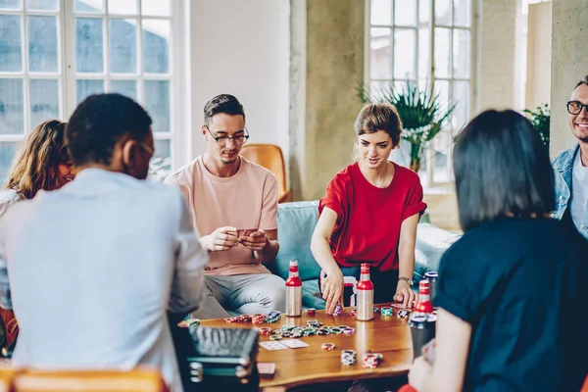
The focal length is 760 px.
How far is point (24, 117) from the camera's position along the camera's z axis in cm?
611

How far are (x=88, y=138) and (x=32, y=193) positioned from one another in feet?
4.17

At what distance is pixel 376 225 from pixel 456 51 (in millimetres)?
4318

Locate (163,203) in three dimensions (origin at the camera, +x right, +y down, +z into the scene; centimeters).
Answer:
(-30, 2, 172)

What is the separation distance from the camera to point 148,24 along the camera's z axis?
637cm

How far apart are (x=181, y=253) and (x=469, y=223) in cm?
69

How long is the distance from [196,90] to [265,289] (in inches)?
119

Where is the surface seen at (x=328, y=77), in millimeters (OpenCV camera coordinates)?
(285, -966, 6180)

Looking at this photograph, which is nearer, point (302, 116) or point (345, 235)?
point (345, 235)

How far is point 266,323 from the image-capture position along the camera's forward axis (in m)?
2.94

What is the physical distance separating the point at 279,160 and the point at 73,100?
5.80ft

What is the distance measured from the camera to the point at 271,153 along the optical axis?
20.5 ft

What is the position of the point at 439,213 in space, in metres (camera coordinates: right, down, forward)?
(1.39, 0.16, 7.23)

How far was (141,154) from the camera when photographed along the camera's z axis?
6.08 feet

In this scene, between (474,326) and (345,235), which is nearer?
(474,326)

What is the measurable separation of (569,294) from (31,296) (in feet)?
4.11

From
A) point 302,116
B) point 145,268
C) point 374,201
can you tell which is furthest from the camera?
point 302,116

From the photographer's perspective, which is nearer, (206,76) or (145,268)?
(145,268)

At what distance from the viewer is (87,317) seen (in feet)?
5.57

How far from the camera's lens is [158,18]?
20.9 ft

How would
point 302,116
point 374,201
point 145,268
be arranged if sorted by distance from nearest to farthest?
point 145,268 → point 374,201 → point 302,116

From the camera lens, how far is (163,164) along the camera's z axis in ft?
21.4

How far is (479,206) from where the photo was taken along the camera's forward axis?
1.81 m
